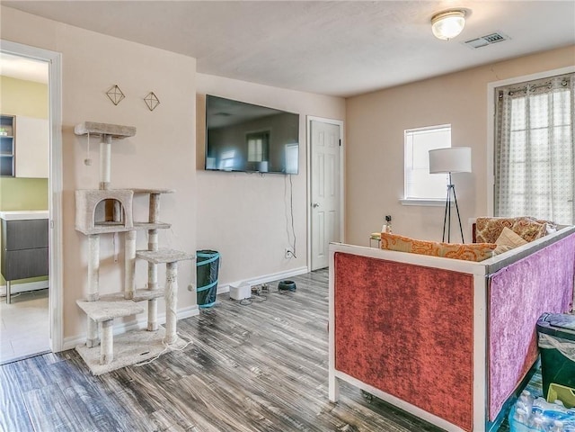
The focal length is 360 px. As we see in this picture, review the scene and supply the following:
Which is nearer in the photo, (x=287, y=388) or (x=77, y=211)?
(x=287, y=388)

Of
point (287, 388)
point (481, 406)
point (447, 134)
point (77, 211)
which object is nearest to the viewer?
point (481, 406)

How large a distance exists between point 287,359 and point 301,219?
2632 millimetres

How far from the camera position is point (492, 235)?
3.27 metres

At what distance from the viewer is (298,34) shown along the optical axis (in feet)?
9.74

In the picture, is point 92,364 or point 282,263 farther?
point 282,263

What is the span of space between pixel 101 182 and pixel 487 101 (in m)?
3.91

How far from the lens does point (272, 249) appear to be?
184 inches

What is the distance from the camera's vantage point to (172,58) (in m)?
3.27

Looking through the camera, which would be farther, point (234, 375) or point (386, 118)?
point (386, 118)

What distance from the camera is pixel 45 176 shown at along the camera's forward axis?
4.21 metres

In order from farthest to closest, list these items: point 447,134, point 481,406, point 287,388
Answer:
point 447,134, point 287,388, point 481,406

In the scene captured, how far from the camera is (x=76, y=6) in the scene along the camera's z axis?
8.00 feet

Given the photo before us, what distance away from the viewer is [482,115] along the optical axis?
396 centimetres

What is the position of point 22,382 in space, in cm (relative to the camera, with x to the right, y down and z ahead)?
(-168, 105, 228)

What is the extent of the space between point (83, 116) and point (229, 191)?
1.75 metres

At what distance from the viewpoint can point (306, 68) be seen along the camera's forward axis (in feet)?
12.7

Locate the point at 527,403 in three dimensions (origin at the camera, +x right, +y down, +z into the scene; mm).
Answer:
(1169, 911, 1742)

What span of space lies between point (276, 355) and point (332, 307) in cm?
89

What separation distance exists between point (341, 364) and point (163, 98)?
2659 mm

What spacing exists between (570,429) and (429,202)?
310 centimetres

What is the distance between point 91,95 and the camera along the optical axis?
111 inches

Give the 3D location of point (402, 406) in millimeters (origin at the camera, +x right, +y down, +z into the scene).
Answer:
(550, 905, 1705)
